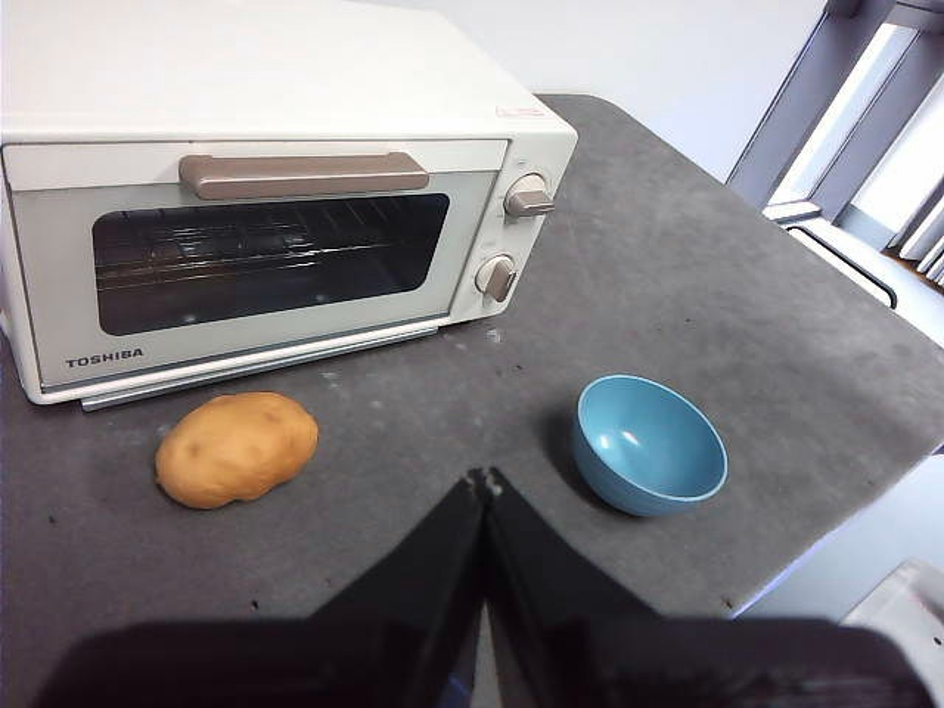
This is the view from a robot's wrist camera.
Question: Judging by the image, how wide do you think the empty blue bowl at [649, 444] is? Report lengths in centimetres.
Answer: Roughly 11.8 centimetres

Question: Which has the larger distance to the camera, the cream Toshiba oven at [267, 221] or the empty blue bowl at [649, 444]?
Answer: The empty blue bowl

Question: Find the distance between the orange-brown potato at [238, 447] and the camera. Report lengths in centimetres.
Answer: Roughly 39.0 centimetres

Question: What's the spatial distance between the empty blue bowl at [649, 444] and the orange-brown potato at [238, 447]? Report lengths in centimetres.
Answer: Roughly 32.2 centimetres

